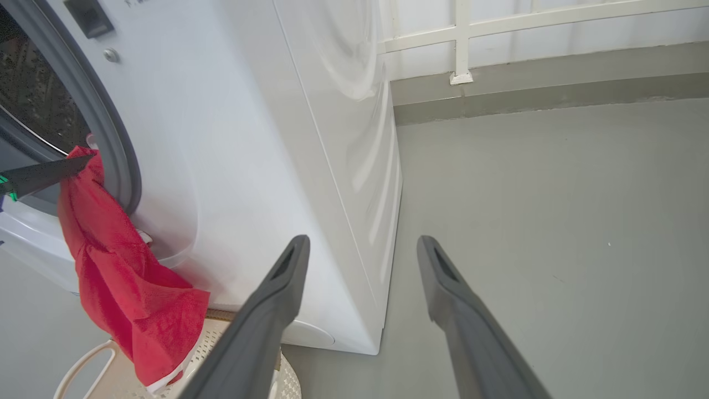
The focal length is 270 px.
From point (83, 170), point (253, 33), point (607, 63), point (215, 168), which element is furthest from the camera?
point (607, 63)

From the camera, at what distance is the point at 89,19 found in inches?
5.77

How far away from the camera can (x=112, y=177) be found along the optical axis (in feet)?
0.81

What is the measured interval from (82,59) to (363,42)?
0.29 meters

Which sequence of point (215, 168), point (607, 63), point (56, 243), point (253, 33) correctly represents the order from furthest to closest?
1. point (607, 63)
2. point (56, 243)
3. point (215, 168)
4. point (253, 33)

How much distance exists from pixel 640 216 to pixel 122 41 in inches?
29.91

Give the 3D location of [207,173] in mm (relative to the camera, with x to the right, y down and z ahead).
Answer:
(-105, -19, 192)

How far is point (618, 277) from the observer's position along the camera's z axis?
1.363 feet

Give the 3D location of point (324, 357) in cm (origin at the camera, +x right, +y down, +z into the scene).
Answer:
(-4.7, 25.3, 43.3)

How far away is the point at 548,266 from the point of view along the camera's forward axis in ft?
1.50

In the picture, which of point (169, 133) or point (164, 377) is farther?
point (164, 377)

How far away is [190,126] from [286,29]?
85 millimetres

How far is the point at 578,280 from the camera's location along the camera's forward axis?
430 millimetres

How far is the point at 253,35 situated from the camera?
138 mm

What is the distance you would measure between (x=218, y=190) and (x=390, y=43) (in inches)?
33.89

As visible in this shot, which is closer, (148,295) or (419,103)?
(148,295)

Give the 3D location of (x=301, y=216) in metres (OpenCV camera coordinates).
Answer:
(-0.040, 0.012, 0.204)

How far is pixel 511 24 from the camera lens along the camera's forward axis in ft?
2.59

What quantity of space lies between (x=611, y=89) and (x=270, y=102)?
1.01 metres

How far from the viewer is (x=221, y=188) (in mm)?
200

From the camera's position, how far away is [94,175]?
26.0 cm

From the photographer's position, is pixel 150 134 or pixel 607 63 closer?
pixel 150 134

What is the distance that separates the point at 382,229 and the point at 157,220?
298 millimetres
